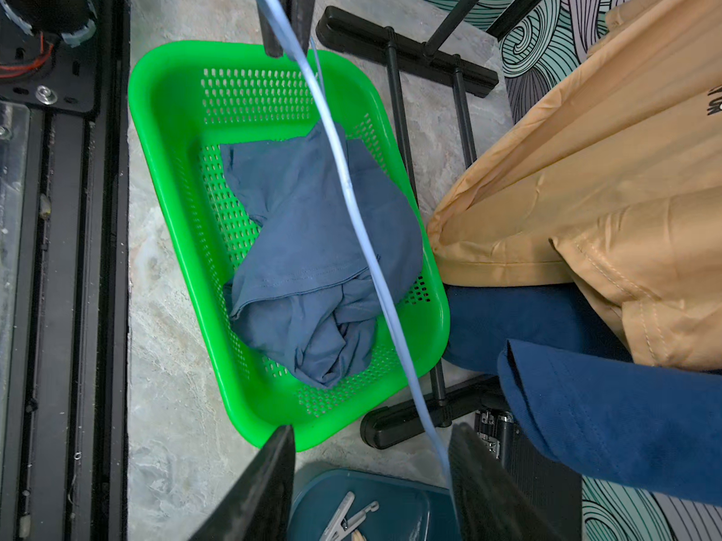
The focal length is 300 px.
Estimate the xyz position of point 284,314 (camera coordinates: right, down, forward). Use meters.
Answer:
(-0.082, 0.044, 0.331)

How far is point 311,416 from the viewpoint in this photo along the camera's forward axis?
0.32 meters

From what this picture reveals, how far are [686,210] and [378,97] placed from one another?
0.33m

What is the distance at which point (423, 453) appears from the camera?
45.7 centimetres

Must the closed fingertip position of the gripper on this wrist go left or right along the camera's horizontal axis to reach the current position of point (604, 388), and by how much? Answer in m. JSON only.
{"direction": "right", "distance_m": 0.125}

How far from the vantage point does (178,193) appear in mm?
271

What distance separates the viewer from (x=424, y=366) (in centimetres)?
37.3

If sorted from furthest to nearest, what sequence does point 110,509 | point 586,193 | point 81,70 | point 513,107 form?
point 513,107
point 81,70
point 110,509
point 586,193

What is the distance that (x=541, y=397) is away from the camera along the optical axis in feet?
0.56

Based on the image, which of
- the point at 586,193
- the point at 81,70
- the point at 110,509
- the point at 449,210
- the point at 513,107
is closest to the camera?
the point at 586,193

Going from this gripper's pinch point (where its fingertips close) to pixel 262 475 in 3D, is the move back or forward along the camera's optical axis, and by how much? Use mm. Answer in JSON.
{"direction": "back", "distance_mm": 20}

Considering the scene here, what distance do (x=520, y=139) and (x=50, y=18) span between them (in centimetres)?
54.4

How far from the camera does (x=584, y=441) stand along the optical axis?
0.502 feet

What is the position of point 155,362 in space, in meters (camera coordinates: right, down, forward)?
(-0.214, 0.089, 0.322)

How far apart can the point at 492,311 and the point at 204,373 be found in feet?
1.07

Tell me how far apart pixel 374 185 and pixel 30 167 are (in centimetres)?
34.3

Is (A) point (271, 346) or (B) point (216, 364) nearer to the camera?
(B) point (216, 364)

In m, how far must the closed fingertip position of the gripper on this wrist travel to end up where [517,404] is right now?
0.13

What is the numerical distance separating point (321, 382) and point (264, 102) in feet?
1.07

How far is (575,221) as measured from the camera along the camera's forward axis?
9.86 inches

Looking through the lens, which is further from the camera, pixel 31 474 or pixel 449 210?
pixel 449 210

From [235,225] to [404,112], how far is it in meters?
0.33

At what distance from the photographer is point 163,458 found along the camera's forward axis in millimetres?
313

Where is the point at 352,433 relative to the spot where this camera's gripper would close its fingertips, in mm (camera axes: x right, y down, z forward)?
(-13, 156, 318)

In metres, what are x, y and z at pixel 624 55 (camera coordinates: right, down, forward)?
(0.301, -0.230, 0.338)

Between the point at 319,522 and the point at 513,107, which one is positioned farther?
the point at 513,107

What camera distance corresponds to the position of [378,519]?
0.40 metres
